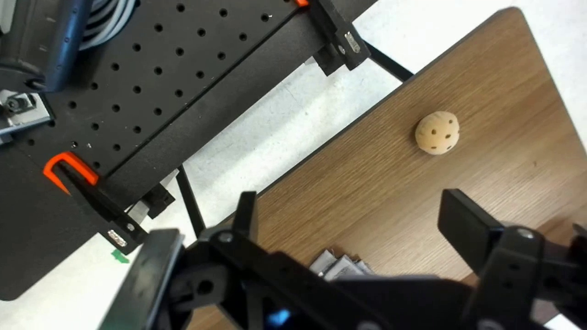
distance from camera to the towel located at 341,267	439 mm
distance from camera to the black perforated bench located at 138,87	303 mm
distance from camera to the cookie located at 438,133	386 mm
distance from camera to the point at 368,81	1172 mm
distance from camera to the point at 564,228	488 mm
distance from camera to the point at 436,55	1142 mm
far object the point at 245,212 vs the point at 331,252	the point at 331,252
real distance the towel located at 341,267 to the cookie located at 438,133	205 mm
